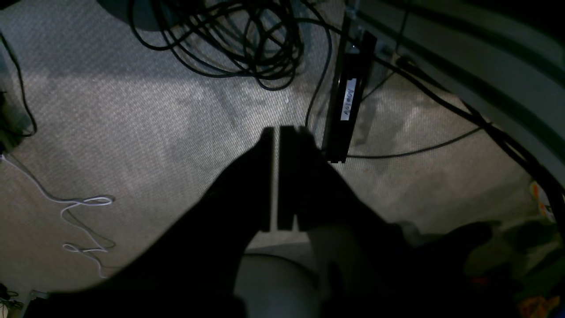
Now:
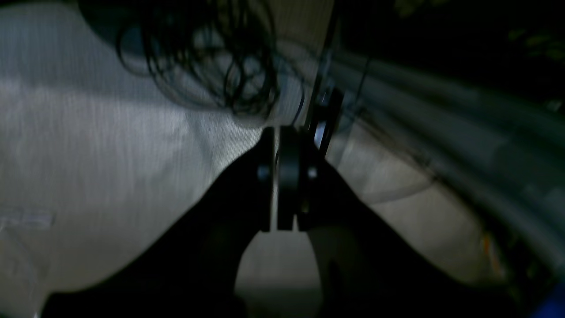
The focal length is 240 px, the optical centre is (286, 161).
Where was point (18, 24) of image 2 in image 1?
[32, 12]
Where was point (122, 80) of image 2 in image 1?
[142, 56]
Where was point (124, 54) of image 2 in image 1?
[138, 26]
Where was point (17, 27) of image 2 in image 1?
[32, 16]
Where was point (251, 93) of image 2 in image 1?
[274, 50]
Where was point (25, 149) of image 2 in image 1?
[72, 136]
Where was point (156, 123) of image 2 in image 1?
[183, 96]
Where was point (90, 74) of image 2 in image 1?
[111, 55]
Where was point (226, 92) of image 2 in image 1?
[246, 52]
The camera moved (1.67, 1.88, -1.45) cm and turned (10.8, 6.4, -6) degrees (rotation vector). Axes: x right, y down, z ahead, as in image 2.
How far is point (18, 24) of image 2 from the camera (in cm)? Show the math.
Match in image 1: (32, 12)
Lens distortion: too large to triangulate
Depth ≈ 56.6 cm
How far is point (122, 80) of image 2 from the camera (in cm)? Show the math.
Match in image 1: (142, 56)
Lens distortion: small
Corrected for the turn = (142, 56) rotated by (-10.8, -6.4, 6) degrees = (125, 85)
Shift in y = 85 - 80 = 5 px, too small to triangulate
Depth ≈ 62.7 cm
